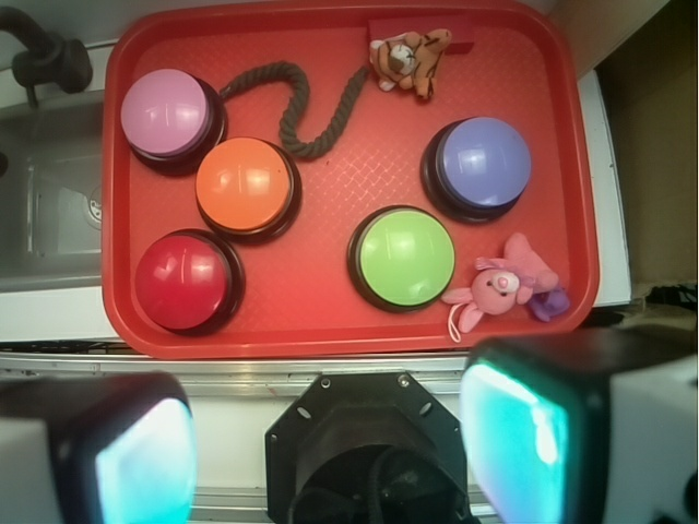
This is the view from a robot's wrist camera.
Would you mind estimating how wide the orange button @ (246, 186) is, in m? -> 0.081 m
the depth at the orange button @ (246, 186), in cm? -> 27.3 cm
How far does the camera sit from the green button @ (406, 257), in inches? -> 10.6 in
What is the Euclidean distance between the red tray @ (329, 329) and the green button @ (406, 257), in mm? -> 86 mm
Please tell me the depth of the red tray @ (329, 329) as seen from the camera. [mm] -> 294 mm
